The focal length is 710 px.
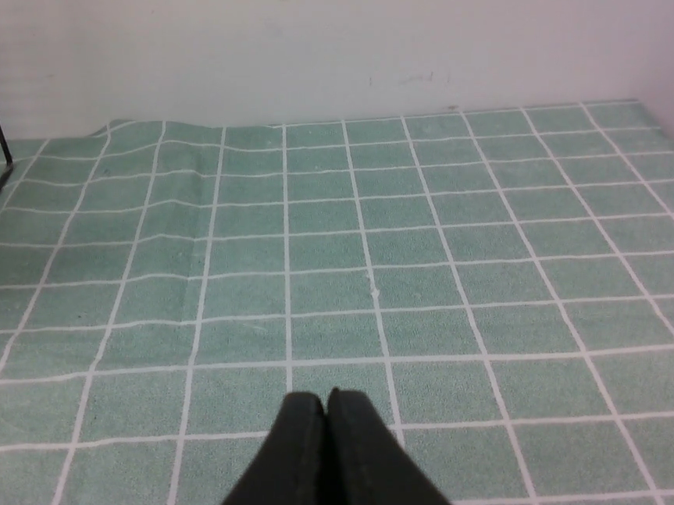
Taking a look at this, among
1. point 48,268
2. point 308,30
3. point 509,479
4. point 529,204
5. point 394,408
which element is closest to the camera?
point 509,479

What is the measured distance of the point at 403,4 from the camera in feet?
1.821

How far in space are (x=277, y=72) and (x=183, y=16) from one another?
0.085 meters

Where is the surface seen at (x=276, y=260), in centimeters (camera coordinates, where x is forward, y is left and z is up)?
(43.6, 3.7, -0.5)

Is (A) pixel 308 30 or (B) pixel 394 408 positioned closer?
(B) pixel 394 408

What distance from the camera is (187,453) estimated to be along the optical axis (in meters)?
0.313

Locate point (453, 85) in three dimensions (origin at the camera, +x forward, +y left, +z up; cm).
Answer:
(60.0, -9.7, 14.0)

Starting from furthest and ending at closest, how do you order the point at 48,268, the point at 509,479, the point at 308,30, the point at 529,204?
1. the point at 308,30
2. the point at 529,204
3. the point at 48,268
4. the point at 509,479

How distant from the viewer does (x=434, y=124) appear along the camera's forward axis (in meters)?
0.593

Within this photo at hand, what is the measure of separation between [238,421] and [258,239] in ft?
0.512

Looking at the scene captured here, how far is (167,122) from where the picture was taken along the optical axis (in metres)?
0.590

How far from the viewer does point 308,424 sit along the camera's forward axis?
0.100 meters

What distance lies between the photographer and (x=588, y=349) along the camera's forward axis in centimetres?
36.7

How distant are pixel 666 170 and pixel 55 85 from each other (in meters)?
0.470

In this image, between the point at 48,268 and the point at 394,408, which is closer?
the point at 394,408

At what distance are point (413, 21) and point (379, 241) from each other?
0.210m

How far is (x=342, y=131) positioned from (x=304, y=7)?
101 mm

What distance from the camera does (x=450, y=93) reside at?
1.981 ft

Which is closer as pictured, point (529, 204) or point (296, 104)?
point (529, 204)

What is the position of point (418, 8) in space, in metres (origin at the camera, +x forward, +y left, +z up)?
(0.558, -0.063, 0.189)

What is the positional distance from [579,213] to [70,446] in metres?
0.340

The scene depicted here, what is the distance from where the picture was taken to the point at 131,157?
1.804 feet

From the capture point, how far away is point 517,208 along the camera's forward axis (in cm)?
48.1
